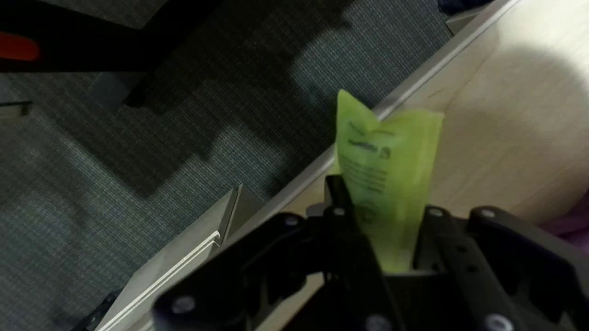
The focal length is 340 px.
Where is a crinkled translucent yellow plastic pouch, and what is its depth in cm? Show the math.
Position in the image: (385, 150)
Edges: (343, 177), (427, 193)
Size in pixels = sqrt((427 - 343)**2 + (193 - 177)**2) = 86 px
Real size ~ 3.5 cm
Distance from the camera = focal length * real size / size in pixels = 340 * 3.5 / 86 = 13.8 cm
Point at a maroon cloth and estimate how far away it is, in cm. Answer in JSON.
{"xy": [569, 226], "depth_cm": 20.6}
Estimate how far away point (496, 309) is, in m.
0.073
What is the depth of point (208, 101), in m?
0.969
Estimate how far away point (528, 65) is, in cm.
19.5
